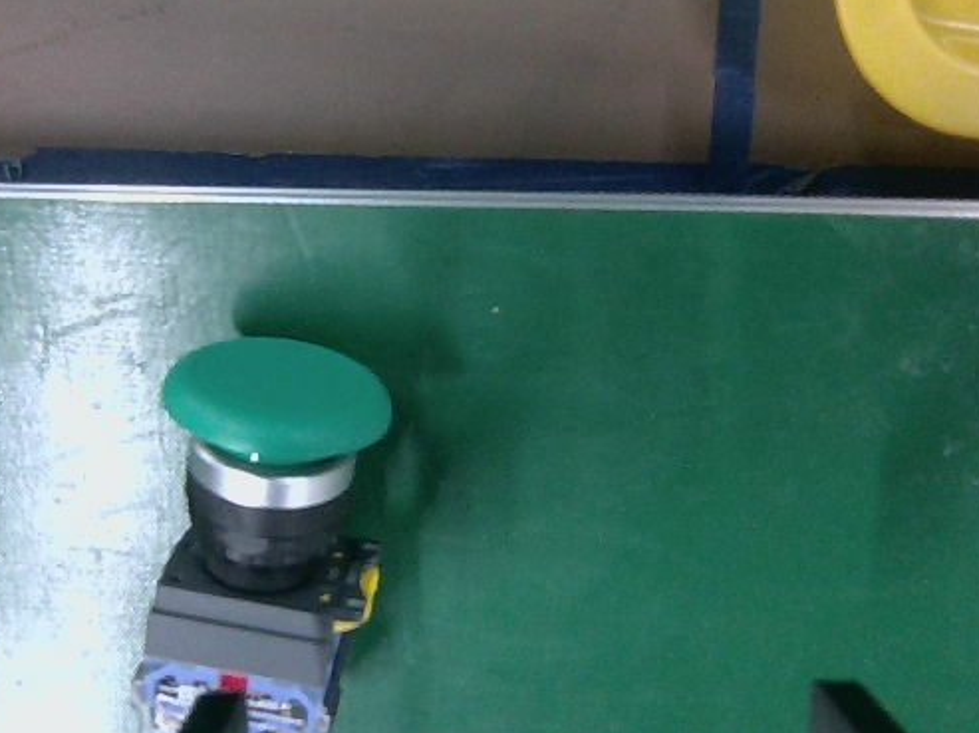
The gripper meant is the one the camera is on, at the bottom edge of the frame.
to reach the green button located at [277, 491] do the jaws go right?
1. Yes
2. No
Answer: 2
